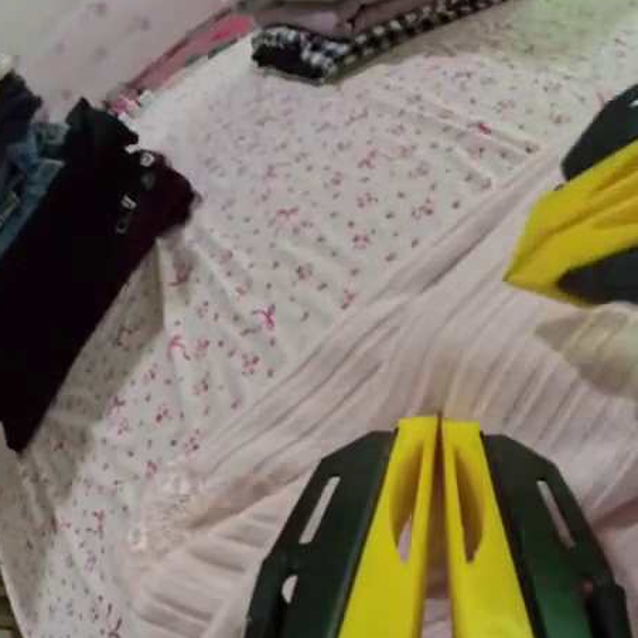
[INFO] flowered sheet in view: yes
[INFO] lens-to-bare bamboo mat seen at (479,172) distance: no bare bamboo mat in view
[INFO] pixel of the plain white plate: not in frame
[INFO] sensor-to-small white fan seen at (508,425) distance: no small white fan visible
